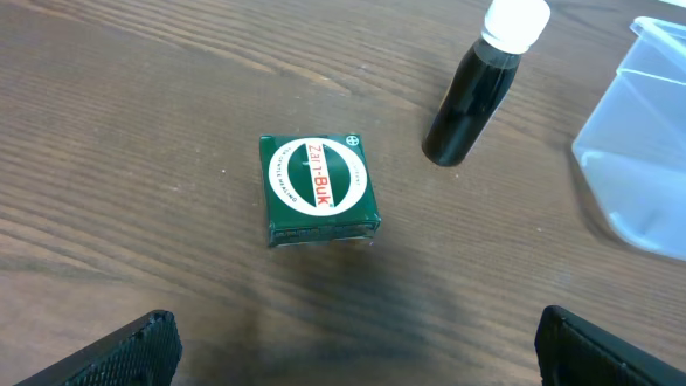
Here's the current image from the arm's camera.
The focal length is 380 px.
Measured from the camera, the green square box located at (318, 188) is 21.1cm away.
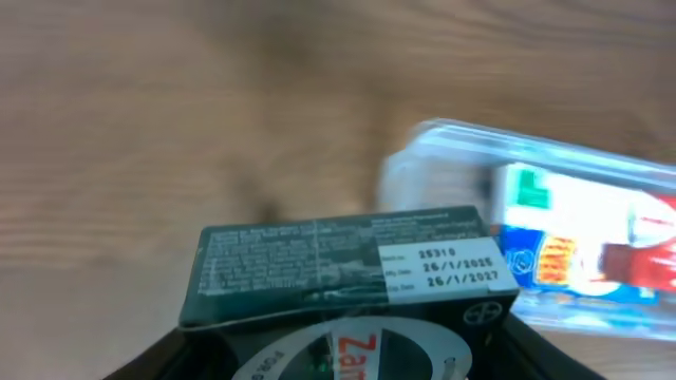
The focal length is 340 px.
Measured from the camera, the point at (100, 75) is 28.8cm away.
